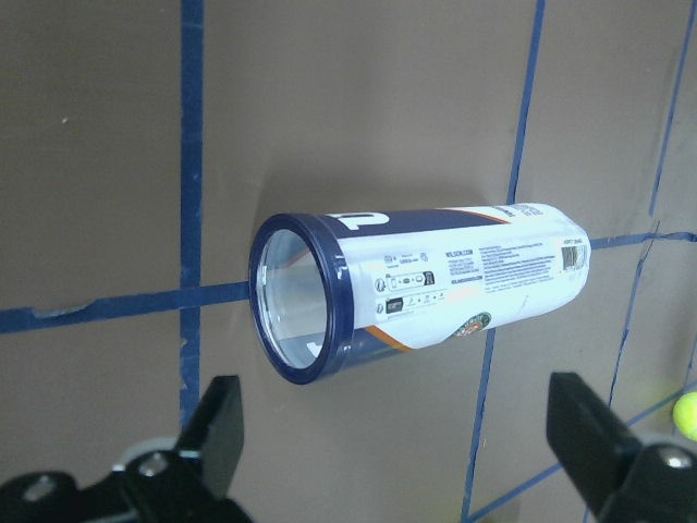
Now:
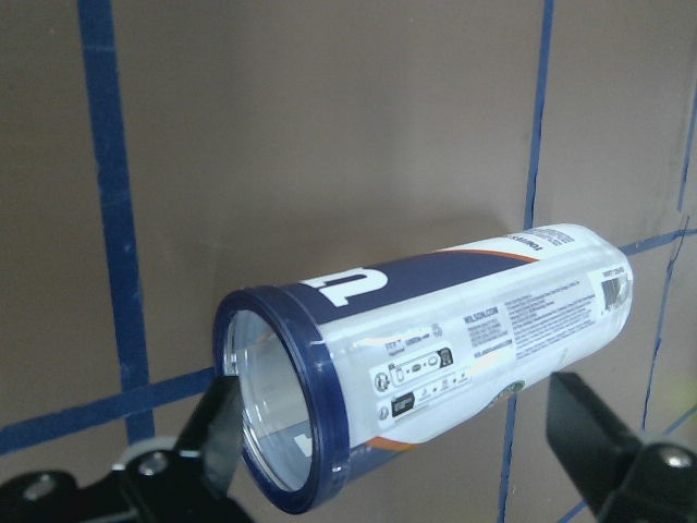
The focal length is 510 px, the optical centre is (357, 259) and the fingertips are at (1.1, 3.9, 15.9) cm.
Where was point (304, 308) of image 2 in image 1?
[327, 227]
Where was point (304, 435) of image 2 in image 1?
[313, 342]
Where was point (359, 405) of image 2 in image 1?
[363, 298]
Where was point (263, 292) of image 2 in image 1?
[297, 215]
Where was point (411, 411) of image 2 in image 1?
[400, 312]
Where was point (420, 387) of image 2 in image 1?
[408, 295]
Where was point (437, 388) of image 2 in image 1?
[421, 300]
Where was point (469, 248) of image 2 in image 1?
[456, 209]
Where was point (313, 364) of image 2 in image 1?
[332, 262]
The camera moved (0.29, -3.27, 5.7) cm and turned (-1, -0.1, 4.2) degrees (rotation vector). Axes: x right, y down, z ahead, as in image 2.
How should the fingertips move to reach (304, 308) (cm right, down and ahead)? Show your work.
Same point in image 1: (327, 227)
Lens distortion: small
With the camera's turn undone = (327, 227) rotated by (1, 0.1, -4.2) degrees = (325, 220)
Shift in y = 220 - 308 = -88 px
Pixels from centre = 220 - 259 = -39 px
Depth = (focal length × move down - pixels from centre × move ahead) / shift = (510 × (-3.27) - (-39) × 5.7) / (-88) = (-1667.7 - (-222.3)) / (-88) = -1445.4 / (-88) = 16.4 cm
Right of the camera = (x - centre x) × depth / focal length = (304 - 357) × 16.4 / 510 = -1.7 cm
Down from the camera = (y - centre y) × depth / focal length = (308 - 259) × 16.4 / 510 = 1.6 cm
Offset = (right, down, depth) - fingertips = (-1.7, 1.6, 16.4) - (1.1, 3.9, 15.9) = (-2.8, -2.3, 0.5) cm
Between the fingers? no
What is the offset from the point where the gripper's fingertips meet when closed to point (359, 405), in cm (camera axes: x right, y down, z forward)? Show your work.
Same point in image 1: (363, 298)
Lens distortion: small
With the camera's turn undone = (363, 298) rotated by (1, 0.1, -4.2) degrees = (366, 288)
Shift in y = 288 - 405 = -117 px
Pixels from centre = 288 - 259 = 29 px
Depth = (focal length × move down - pixels from centre × move ahead) / shift = (510 × (-3.27) - 29 × 5.7) / (-117) = (-1667.7 - 165.3) / (-117) = -1833 / (-117) = 15.7 cm
Right of the camera = (x - centre x) × depth / focal length = (359 - 357) × 15.7 / 510 = 0.1 cm
Down from the camera = (y - centre y) × depth / focal length = (405 - 259) × 15.7 / 510 = 4.5 cm
Offset = (right, down, depth) - fingertips = (0.1, 4.5, 15.7) - (1.1, 3.9, 15.9) = (-1.0, 0.6, -0.2) cm
Between the fingers? yes
